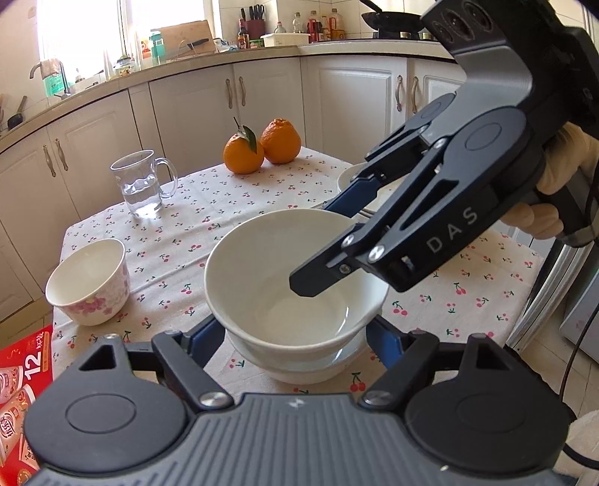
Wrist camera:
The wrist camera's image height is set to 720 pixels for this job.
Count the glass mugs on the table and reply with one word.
One
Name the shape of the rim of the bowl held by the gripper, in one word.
Round
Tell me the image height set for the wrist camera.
720 pixels
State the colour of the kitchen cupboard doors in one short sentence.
The cupboard doors are white.
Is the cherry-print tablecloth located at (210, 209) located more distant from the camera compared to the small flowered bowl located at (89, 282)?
Yes.
